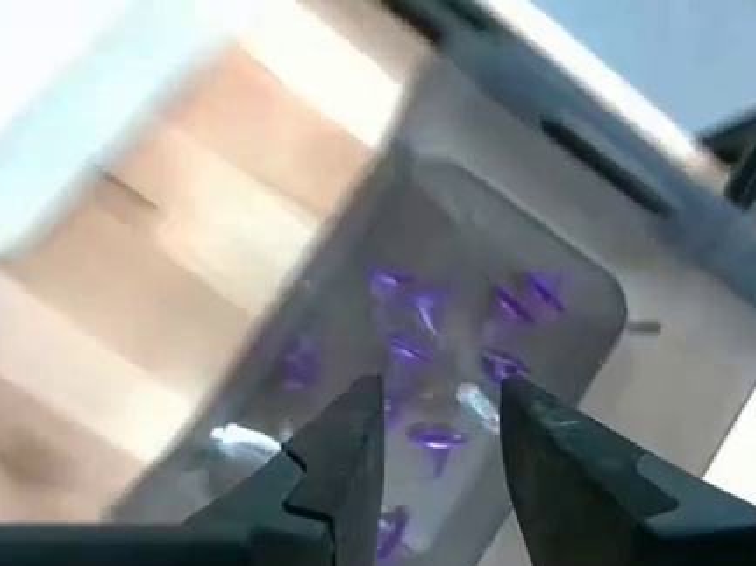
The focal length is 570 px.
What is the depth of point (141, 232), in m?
0.232
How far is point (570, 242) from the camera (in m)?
0.250
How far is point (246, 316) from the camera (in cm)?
23.6
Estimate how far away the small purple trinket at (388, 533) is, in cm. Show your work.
Real span ≈ 2.4 cm
Opposite edges: (380, 560), (398, 505)
Apparent span = √((398 − 380)² + (560 − 505)²) = 58 px
Depth = focal length × real span ÷ apparent span = 570 × 2.4 ÷ 58 = 23.6 cm
